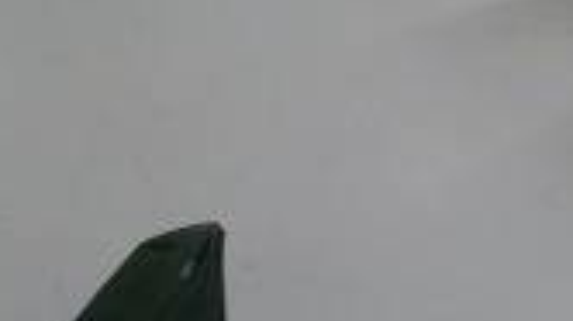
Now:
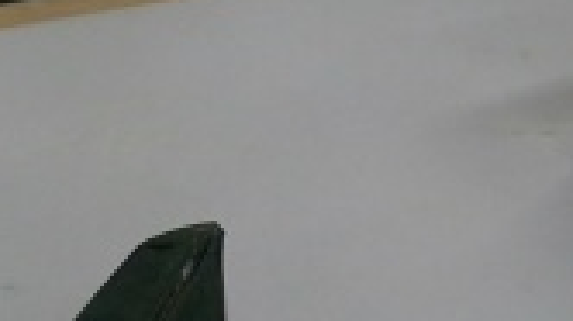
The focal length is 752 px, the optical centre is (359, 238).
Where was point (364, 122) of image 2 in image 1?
[370, 27]
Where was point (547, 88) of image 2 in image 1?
out of view
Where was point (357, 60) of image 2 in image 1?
out of view
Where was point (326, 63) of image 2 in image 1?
out of view
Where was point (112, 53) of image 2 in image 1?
out of view
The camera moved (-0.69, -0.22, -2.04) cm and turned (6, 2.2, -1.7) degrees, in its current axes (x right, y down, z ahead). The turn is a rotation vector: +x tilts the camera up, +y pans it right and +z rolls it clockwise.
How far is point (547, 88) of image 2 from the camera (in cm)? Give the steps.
Match in image 1: out of view, so can't triangulate
Depth ≈ 35.6 cm
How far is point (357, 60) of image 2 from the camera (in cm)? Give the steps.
Match in image 1: out of view, so can't triangulate
Depth ≈ 36.2 cm
